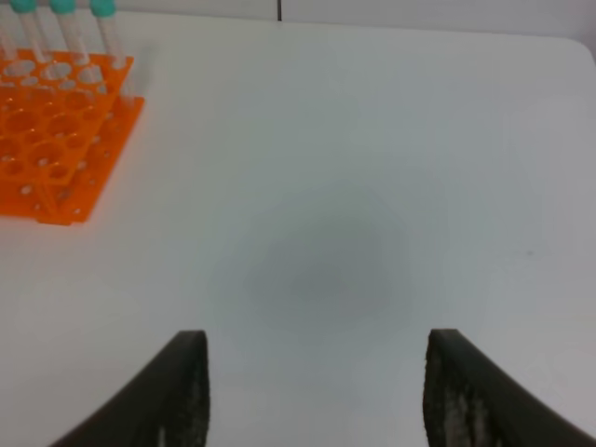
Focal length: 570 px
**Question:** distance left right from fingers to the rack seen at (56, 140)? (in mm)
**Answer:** 181 to the left

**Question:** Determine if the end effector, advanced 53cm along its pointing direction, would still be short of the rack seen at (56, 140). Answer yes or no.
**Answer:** no

